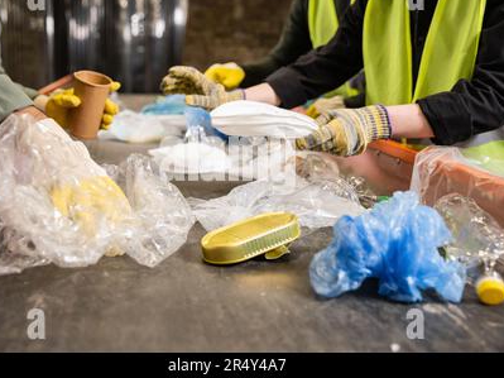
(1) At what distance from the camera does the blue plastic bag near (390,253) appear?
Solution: 0.947 metres
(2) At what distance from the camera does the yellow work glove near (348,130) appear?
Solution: 1.256 metres
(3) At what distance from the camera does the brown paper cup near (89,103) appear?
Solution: 1.377 metres
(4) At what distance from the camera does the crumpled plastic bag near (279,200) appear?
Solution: 1.197 metres
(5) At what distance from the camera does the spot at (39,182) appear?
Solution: 1.027 metres
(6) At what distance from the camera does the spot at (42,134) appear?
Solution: 1.073 metres
